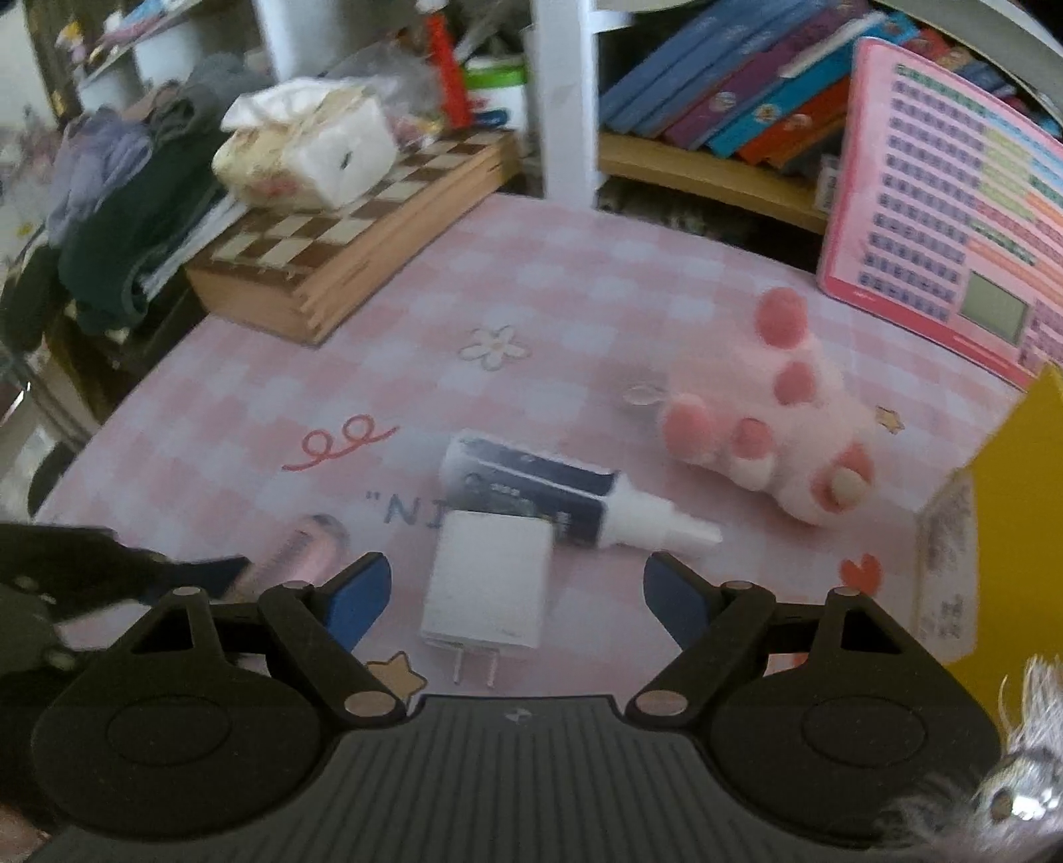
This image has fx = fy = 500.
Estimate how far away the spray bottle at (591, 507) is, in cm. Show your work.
Real size ≈ 11.7 cm
Endpoints: (439, 467), (720, 542)
Size in the image = sqrt((720 - 439)^2 + (542 - 467)^2) = 291 px
Distance from the camera = focal length * real size / size in the image = 500 * 11.7 / 291 = 20.1 cm
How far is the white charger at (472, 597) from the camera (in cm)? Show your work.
Real size ≈ 4.3 cm
Endpoints: (426, 592), (545, 606)
Size in the image = sqrt((545 - 426)^2 + (606 - 592)^2) = 120 px
Distance from the camera = focal length * real size / size in the image = 500 * 4.3 / 120 = 17.9 cm
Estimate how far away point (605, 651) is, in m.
0.18
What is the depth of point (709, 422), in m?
0.18
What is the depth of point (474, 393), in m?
0.26
